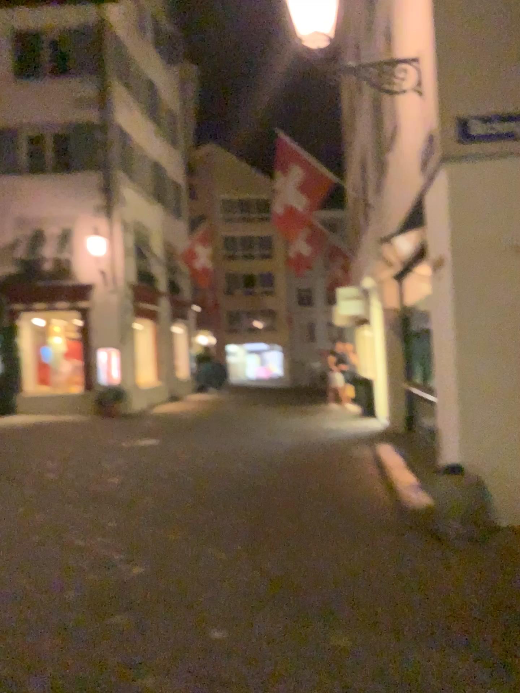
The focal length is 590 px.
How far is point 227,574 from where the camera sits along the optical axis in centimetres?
392

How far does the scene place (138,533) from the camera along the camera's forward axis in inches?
188

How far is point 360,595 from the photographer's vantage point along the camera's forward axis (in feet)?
11.6

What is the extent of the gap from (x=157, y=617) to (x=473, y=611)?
5.87ft

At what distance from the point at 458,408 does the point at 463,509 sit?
0.79 meters

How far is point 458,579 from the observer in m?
3.70

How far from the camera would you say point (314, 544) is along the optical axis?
439cm

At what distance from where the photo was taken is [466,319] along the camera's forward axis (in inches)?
187

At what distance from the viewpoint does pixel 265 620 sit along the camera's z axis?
3.27m

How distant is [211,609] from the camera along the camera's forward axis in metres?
3.42

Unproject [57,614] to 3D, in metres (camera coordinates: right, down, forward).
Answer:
(-1.17, 1.60, 3.41)

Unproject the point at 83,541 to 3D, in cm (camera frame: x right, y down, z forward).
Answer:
(-138, 159, 462)

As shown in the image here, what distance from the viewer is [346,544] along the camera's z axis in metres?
4.36

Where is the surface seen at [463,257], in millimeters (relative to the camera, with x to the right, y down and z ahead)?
(1683, -674, 4836)
